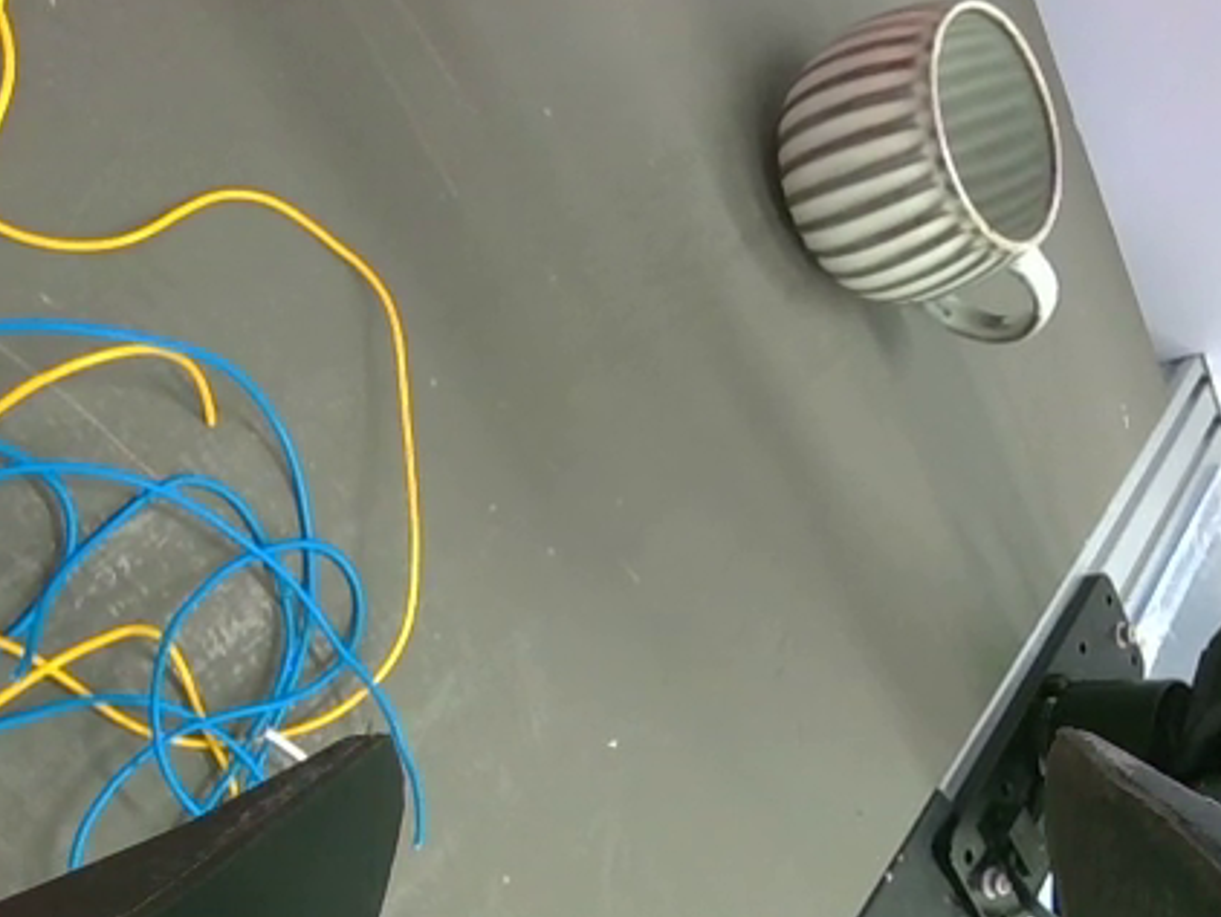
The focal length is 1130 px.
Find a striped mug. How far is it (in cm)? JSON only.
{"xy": [918, 128], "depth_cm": 36.9}
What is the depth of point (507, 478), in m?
0.332
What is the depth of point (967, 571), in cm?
50.6
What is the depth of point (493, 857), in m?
0.322
